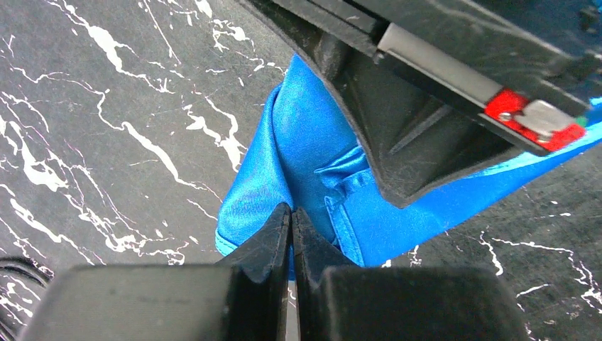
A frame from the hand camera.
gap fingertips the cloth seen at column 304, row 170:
21 mm
